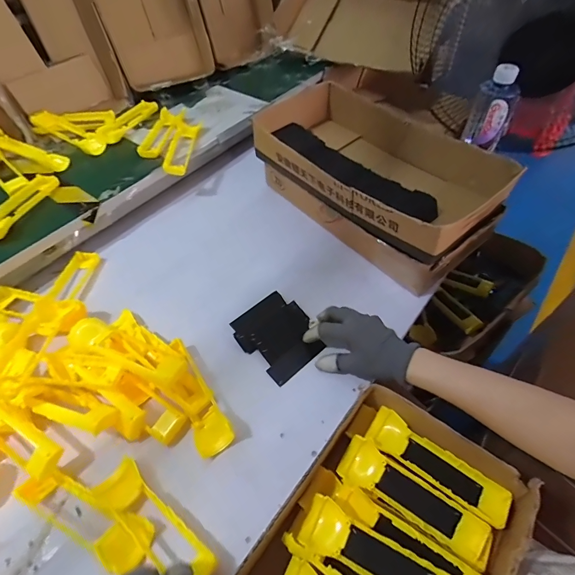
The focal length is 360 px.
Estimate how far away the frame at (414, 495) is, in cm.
39.8
